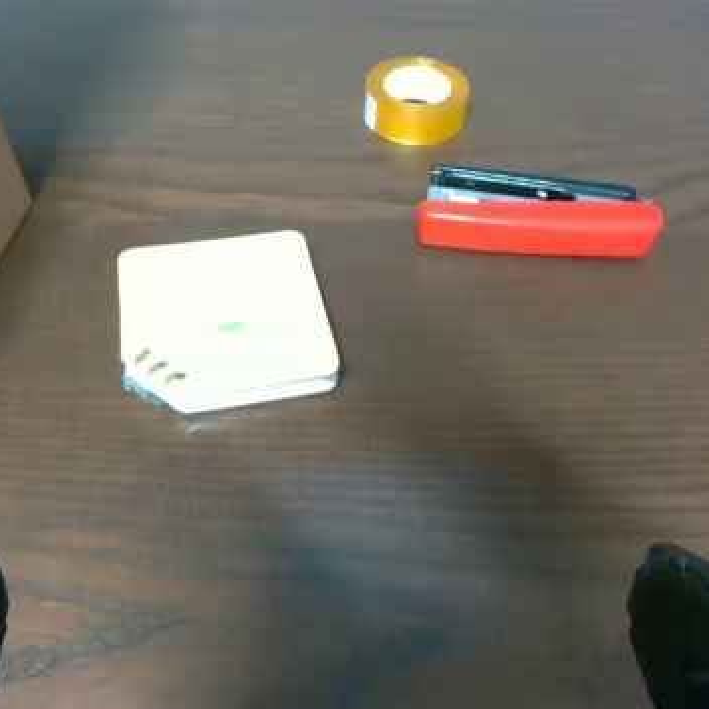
Going 10 centimeters along the direction the fingers point: short of the yellow tape roll at x=415, y=87 still?
(a) No (b) Yes

(b)

How far should the hand move laterally to line up with the yellow tape roll at x=415, y=87?
(a) left: 6 centimeters (b) right: 6 centimeters

(b)

